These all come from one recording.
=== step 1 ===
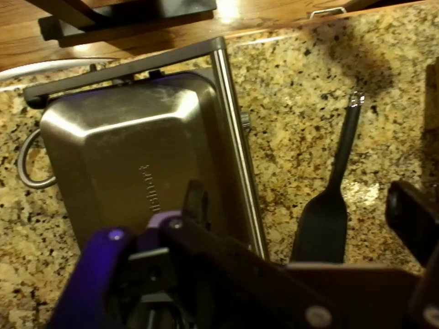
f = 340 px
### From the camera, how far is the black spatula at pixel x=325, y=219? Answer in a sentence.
It's 600mm away.

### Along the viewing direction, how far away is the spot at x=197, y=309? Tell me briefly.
Roughly 103mm.

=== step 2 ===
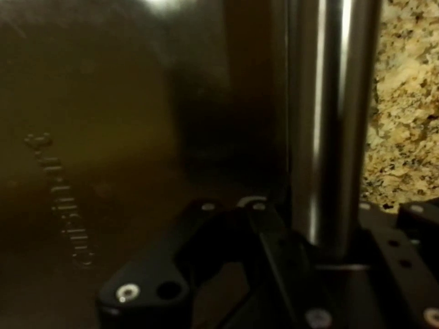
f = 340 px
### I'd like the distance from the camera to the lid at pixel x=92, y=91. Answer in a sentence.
The camera is 136mm from the lid at pixel x=92, y=91.

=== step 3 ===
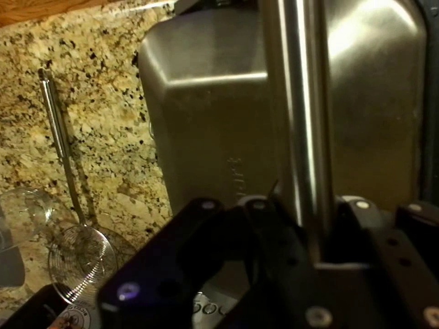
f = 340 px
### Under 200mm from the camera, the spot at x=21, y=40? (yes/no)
no

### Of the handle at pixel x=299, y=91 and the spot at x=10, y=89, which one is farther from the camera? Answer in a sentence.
It's the spot at x=10, y=89.

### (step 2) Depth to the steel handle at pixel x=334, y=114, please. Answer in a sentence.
It's 85mm away.

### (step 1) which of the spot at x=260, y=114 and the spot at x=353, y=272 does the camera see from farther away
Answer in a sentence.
That's the spot at x=260, y=114.

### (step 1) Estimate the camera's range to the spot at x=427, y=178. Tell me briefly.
About 617mm from the camera.

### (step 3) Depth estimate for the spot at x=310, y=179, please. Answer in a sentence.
It's 119mm away.

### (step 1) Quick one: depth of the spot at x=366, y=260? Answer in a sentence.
It's 643mm away.

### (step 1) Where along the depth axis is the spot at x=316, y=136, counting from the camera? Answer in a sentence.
I'd say 586mm.

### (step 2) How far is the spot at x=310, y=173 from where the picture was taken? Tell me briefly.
Approximately 96mm.

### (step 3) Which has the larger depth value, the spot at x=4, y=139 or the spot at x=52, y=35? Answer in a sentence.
The more distant is the spot at x=4, y=139.

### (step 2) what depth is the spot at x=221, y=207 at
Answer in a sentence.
It's roughly 128mm from the lens.

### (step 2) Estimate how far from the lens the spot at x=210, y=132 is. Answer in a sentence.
The depth is 144mm.

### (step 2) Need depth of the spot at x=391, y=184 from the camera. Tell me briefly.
About 312mm from the camera.

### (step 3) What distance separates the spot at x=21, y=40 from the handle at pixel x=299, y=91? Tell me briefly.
roughly 534mm

